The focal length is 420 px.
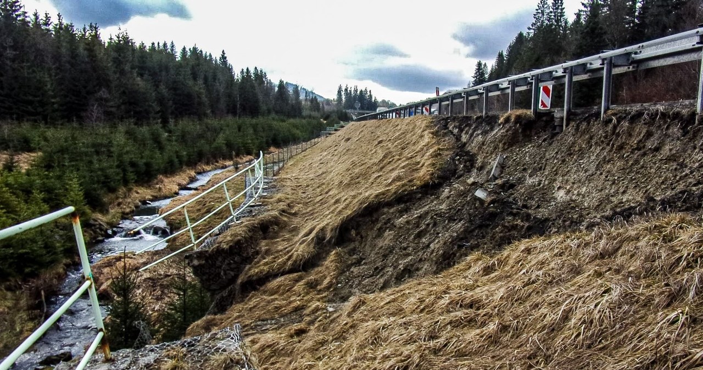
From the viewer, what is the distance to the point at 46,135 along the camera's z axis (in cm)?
2936

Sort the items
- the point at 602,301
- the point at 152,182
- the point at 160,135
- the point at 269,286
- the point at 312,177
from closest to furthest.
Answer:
the point at 602,301 < the point at 269,286 < the point at 312,177 < the point at 152,182 < the point at 160,135

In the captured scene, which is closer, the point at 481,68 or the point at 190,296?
the point at 190,296

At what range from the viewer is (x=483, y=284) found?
4070 millimetres

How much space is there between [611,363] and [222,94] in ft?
274

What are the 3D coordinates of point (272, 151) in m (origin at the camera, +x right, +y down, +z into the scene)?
(-9.73, -4.10, 52.19)

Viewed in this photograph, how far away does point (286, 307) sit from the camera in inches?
231

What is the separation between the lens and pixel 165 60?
79500mm

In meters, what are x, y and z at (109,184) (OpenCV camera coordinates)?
(-13.62, -0.02, 23.75)

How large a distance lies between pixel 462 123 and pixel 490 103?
1518 cm

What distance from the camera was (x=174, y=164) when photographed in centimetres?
3347

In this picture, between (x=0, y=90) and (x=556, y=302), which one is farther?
(x=0, y=90)

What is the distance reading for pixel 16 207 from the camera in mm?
15680

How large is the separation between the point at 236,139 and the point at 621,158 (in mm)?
46027

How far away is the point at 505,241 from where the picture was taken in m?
5.02

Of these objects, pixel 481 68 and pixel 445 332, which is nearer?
pixel 445 332

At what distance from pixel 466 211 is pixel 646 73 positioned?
1276 cm

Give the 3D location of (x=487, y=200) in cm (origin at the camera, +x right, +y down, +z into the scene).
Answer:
(189, 22, 588)

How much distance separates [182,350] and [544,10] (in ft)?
253

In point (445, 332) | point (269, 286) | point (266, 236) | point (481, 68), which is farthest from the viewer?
point (481, 68)

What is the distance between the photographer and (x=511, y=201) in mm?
5707

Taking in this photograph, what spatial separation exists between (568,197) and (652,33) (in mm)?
32760

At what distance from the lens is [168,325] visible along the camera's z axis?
847 cm
